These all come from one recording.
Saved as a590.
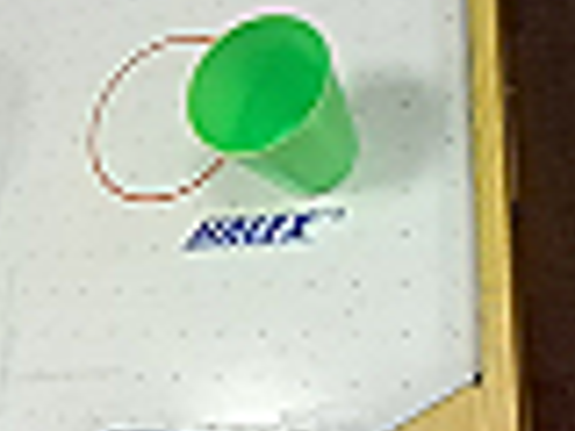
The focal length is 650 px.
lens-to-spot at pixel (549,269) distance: 1029 mm
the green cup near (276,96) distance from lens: 363 mm
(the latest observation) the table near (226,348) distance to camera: 354 mm
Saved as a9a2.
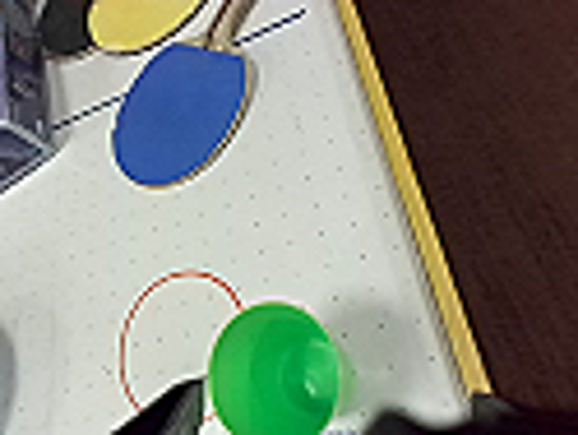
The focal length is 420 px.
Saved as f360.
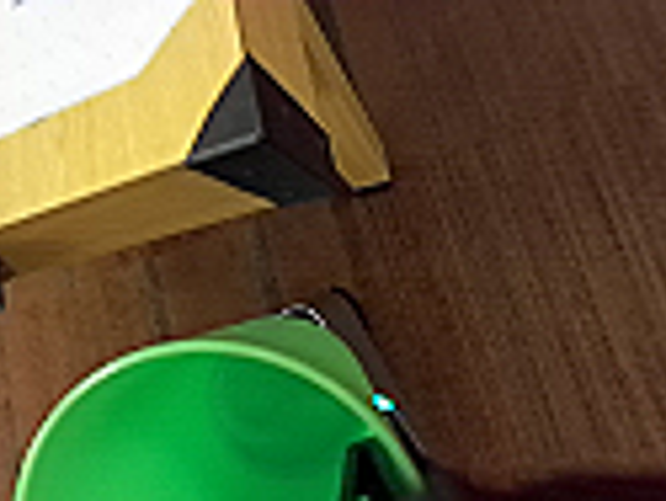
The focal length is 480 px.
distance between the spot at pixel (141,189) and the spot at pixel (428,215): 754 mm
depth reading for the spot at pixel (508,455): 919 mm
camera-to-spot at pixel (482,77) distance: 971 mm
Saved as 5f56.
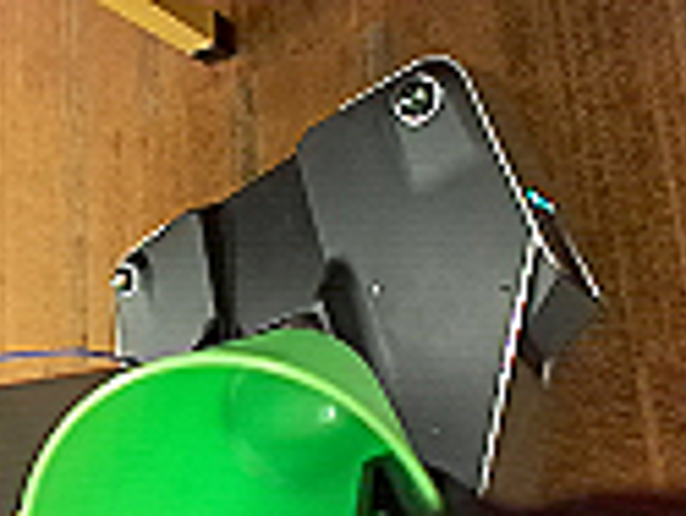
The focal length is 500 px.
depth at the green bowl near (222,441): 179 mm
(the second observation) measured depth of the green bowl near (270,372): 288 mm
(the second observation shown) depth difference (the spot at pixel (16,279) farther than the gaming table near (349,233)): 115 mm
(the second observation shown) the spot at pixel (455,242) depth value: 1040 mm
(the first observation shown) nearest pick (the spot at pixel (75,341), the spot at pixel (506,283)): the spot at pixel (506,283)
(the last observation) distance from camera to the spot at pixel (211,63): 1094 mm
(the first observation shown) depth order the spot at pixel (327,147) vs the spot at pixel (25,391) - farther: the spot at pixel (25,391)
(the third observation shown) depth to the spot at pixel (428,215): 984 mm
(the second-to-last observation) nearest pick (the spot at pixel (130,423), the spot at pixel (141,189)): the spot at pixel (130,423)
